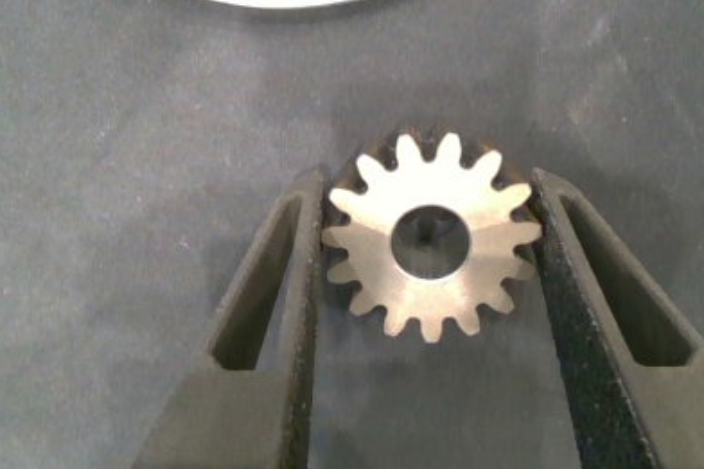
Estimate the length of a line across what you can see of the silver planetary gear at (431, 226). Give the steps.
True size ≈ 3.8 cm
Endpoints: (416, 318), (448, 134)
Apparent size = √((448 - 416)² + (318 - 134)²) = 187 px
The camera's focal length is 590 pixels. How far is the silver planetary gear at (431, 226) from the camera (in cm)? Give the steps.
Distance from the camera = focal length × true size / apparent size = 590 × 3.8 / 187 = 12.0 cm
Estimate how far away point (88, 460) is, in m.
0.16
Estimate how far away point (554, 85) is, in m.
0.12
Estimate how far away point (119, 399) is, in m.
0.15
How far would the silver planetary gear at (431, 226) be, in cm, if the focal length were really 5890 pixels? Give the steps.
Distance from the camera = focal length × true size / apparent size = 5890 × 3.8 / 187 = 119.7 cm
